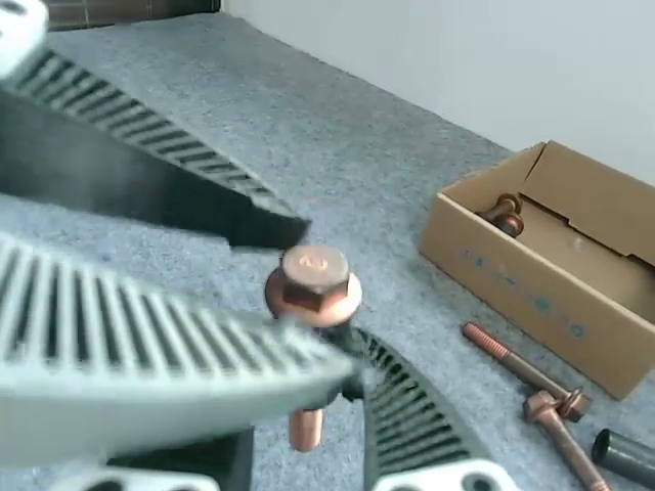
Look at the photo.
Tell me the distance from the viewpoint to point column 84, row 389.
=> 6 cm
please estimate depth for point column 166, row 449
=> 8 cm
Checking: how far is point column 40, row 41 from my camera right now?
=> 9 cm
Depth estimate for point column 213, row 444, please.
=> 8 cm
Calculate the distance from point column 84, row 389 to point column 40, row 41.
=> 7 cm
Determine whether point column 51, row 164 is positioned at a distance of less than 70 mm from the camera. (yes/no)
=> no
